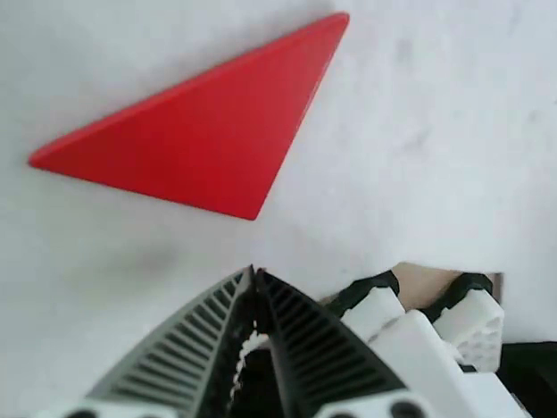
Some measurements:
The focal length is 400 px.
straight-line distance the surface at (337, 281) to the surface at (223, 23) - 118 mm.
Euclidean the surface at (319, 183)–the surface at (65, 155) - 83 mm.
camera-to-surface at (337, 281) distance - 183 mm.
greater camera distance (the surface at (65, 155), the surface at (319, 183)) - The surface at (319, 183).
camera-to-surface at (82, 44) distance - 106 mm.
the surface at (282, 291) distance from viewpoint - 114 mm.
